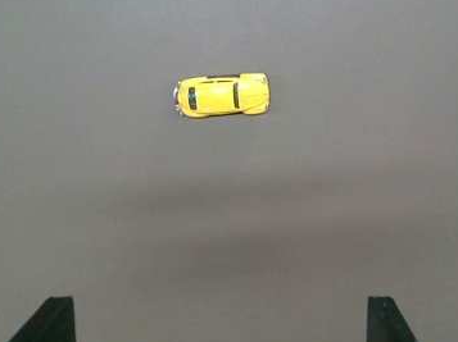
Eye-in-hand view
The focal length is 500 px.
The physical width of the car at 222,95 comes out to 4.4 cm.
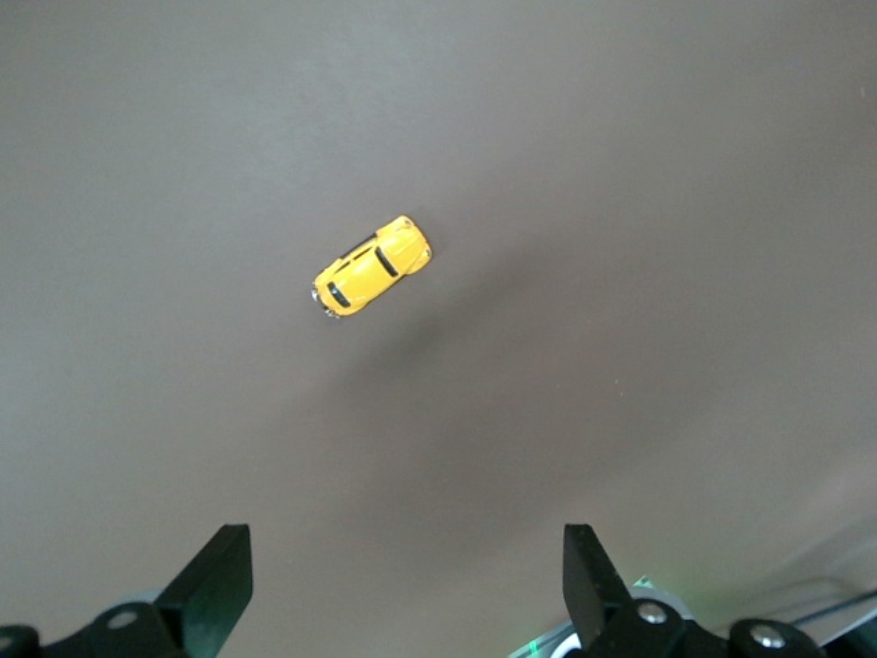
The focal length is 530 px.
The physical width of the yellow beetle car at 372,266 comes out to 4.3 cm.
